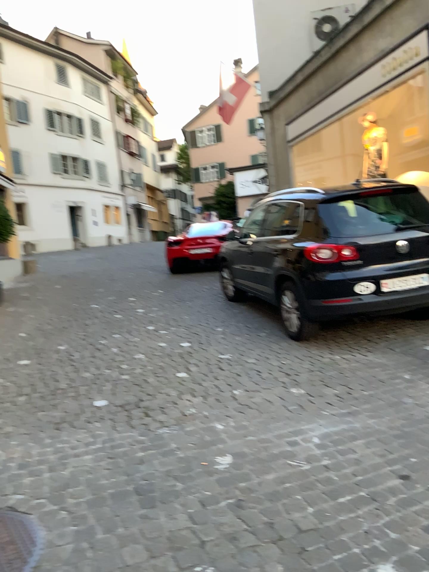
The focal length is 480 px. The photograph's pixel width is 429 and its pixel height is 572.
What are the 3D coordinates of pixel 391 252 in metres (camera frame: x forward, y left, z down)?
(4.72, -1.76, -0.27)

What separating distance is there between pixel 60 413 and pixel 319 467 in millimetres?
1947

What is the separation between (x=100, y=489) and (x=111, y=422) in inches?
34.2

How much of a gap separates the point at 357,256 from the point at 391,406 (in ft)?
5.70

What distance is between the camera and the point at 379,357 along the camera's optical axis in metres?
4.41

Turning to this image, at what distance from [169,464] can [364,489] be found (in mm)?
1044

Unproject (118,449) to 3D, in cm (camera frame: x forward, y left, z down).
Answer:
(289, 58, 103)

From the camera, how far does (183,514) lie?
222 cm

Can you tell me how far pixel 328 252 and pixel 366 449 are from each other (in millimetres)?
2361

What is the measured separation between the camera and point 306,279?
482cm

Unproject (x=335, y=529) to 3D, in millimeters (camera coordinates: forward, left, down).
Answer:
(2074, -530, 1089)

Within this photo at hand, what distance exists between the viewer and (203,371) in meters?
4.41

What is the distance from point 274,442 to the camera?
291cm

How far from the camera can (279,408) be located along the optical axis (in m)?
3.42

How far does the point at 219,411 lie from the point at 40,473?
4.22 feet

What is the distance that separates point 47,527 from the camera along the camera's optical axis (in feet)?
7.15

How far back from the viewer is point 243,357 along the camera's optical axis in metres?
4.74

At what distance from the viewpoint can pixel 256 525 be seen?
2.12 metres
